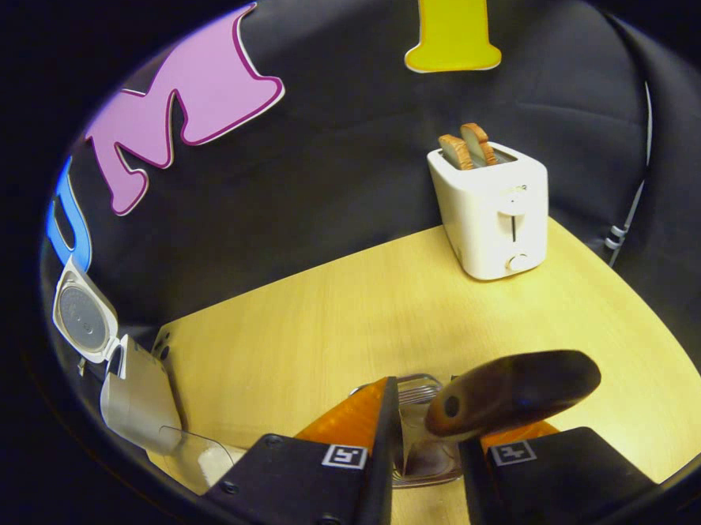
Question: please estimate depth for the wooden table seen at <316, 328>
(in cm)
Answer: Roughly 39.4 centimetres from the viewpoint.

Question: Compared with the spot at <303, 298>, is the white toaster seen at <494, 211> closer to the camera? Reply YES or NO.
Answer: YES

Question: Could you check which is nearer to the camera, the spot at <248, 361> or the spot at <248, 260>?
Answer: Going with the spot at <248, 361>.

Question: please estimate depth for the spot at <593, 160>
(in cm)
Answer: Estimated at 28.0 centimetres.

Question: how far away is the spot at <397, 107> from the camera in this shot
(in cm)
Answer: Somewhere near 30.2 centimetres.

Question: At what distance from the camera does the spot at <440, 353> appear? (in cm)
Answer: Depth: 26.9 centimetres.

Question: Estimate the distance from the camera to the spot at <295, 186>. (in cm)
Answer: I'd say 38.6 centimetres.

